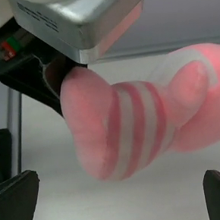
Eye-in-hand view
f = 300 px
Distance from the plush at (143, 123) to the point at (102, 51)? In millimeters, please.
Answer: approx. 94 mm
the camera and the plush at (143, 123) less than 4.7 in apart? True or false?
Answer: false
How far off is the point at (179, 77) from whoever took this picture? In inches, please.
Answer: approx. 8.2 in
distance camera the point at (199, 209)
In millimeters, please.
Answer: approx. 413 mm
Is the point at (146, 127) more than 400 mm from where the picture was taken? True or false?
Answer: false
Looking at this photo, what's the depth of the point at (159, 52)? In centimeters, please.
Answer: approx. 62.6 cm
